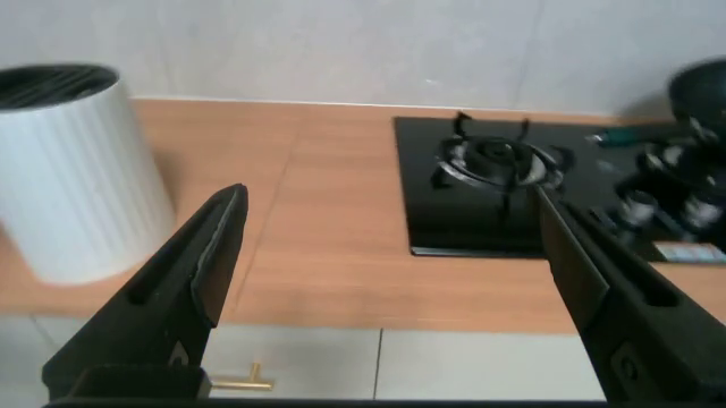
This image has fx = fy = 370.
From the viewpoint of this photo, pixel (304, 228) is 49.1 centimeters away.
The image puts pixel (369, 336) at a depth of 42.6 centimeters.
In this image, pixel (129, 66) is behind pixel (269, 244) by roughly 35.1 centimeters.
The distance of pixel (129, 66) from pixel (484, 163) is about 78.2 centimeters.
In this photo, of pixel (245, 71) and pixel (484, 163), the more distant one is pixel (245, 71).
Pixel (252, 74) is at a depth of 82.6 centimeters.
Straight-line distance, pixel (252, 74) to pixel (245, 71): 1.6 centimeters.
